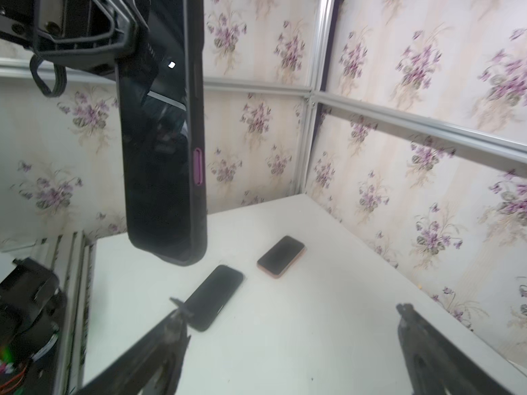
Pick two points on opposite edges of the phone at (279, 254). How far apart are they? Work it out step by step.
True span ≈ 7.0 cm
Endpoints: (272, 247), (290, 264)
Span in the image = √((290 - 272)² + (264 - 247)²) = 25 px
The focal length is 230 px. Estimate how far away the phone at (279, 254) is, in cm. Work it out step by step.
Depth = focal length × true span / span in the image = 230 × 7.0 / 25 = 64.4 cm
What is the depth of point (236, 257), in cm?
62.0
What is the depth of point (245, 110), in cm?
75.9
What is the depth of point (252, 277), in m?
0.571
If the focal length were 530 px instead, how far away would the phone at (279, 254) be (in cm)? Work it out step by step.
Depth = focal length × true span / span in the image = 530 × 7.0 / 25 = 148.4 cm
